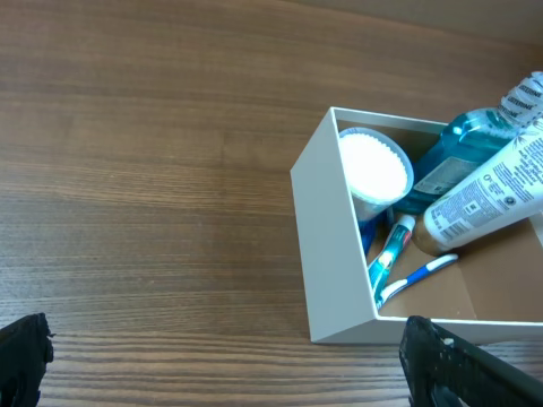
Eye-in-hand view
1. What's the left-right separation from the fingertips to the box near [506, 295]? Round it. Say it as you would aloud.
twenty-six centimetres right
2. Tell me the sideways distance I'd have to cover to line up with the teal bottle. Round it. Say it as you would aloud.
twenty-one centimetres right
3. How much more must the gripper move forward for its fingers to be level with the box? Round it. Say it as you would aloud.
twenty centimetres
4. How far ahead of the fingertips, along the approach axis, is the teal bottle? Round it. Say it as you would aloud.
twenty-three centimetres
